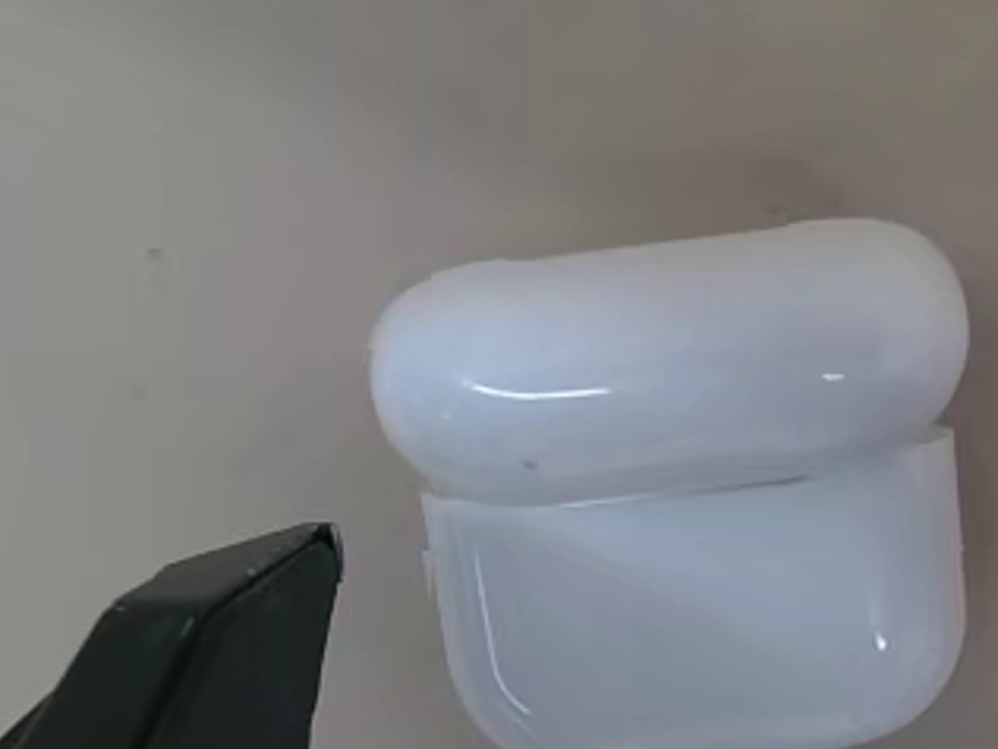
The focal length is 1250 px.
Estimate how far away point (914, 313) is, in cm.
9.8
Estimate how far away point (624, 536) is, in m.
0.11
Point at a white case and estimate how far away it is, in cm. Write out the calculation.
Pixel: (681, 498)
Endpoints: (425, 533), (954, 470)
Size in the image = √((954 - 425)² + (533 - 470)²) = 533 px
Real size ≈ 4.8 cm
Depth = focal length × real size / size in the image = 1250 × 4.8 / 533 = 11.3 cm
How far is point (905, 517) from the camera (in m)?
0.11
